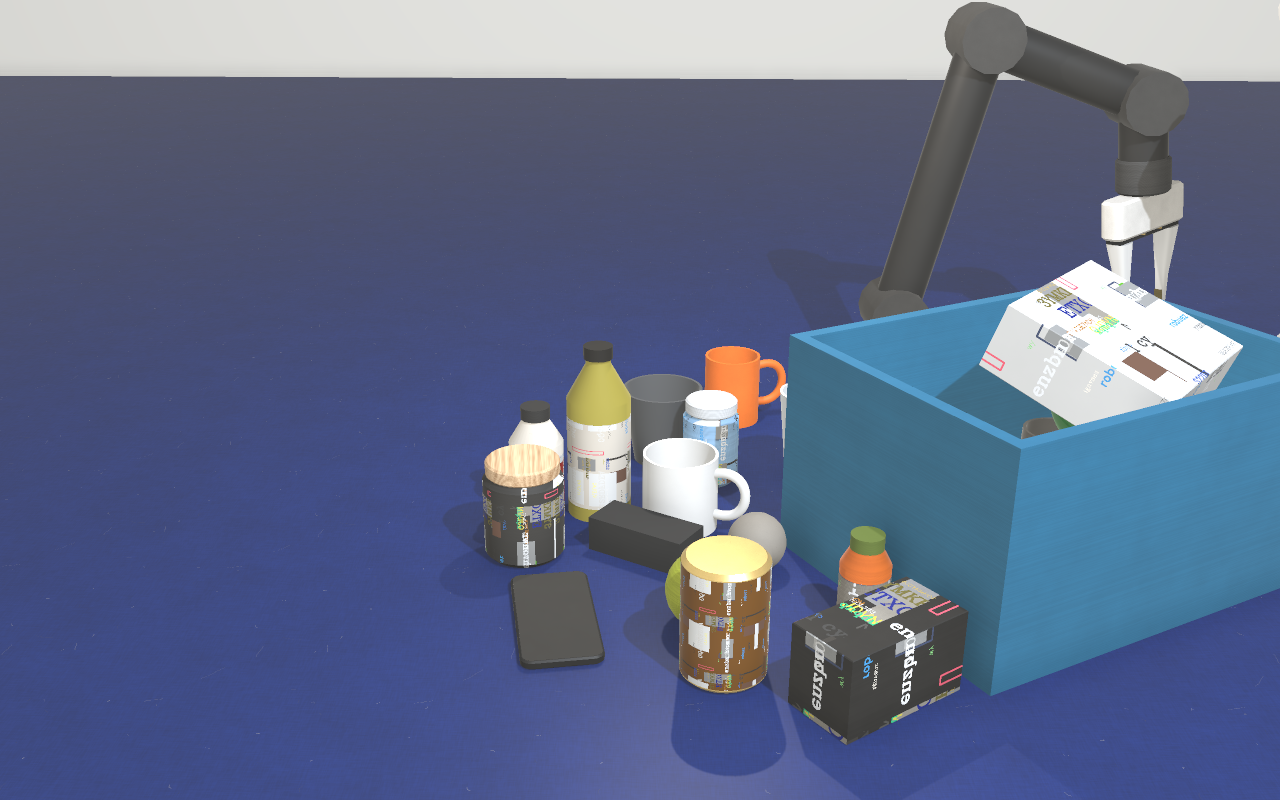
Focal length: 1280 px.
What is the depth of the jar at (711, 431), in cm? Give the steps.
True span: about 5.9 cm
Edges: (683, 431), (738, 431)
Span in pixels = 738 - 683 = 55 px
Distance from the camera = focal length * true span / span in pixels = 1280 * 5.9 / 55 = 137.3 cm
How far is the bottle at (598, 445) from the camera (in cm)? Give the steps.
True span: about 17.5 cm
Edges: (598, 341), (598, 509)
Span in pixels = 509 - 341 = 168 px
Distance from the camera = focal length * true span / span in pixels = 1280 * 17.5 / 168 = 133.3 cm
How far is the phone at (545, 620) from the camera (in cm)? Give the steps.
True span: about 7.2 cm
Edges: (515, 624), (595, 615)
Span in pixels = sqrt((595 - 515)^2 + (624 - 615)^2) = 81 px
Distance from the camera = focal length * true span / span in pixels = 1280 * 7.2 / 81 = 113.8 cm
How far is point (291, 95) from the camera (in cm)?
402.7
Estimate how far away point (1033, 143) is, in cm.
330.3
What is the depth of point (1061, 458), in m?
0.982
